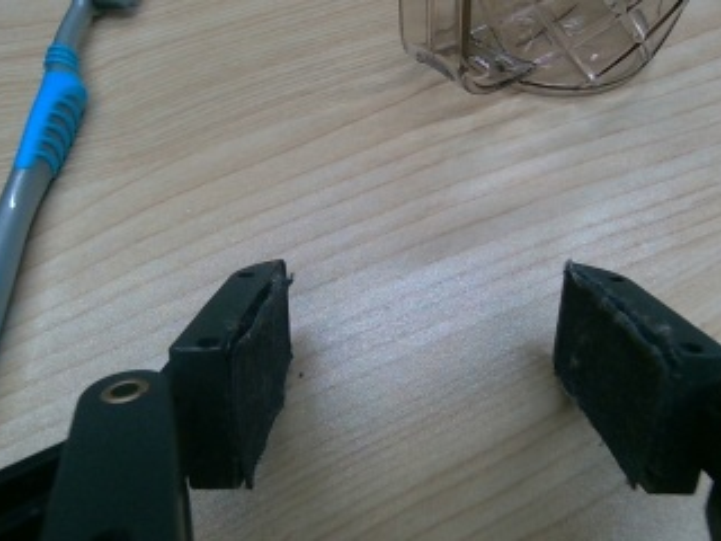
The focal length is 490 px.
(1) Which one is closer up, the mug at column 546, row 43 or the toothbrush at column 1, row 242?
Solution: The toothbrush.
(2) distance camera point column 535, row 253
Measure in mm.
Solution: Approximately 119 millimeters.
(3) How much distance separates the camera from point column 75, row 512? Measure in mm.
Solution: Approximately 47 millimeters.
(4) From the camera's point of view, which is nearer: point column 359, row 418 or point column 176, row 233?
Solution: Point column 359, row 418.
